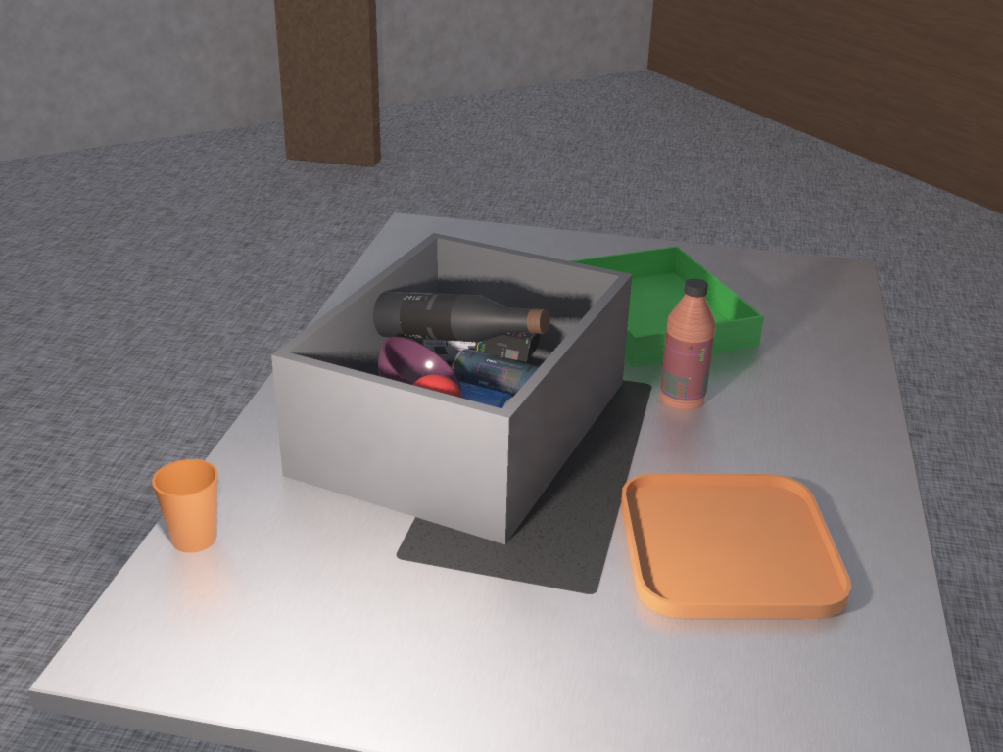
| shallower of the cup located at (191, 509) and the bottle located at (452, 317) | the cup |
| point (101, 726) or point (51, 385) farther away | point (51, 385) |
| distance between the tray located at (732, 547) and the bottle located at (452, 317) | 0.4 m |
| the tray located at (732, 547) distance from viewpoint | 1.3 m |
| camera depth of point (676, 322) | 1.5 m |
| point (566, 658) depth from viewpoint | 1.1 m |
| point (699, 575) depth | 1.2 m |
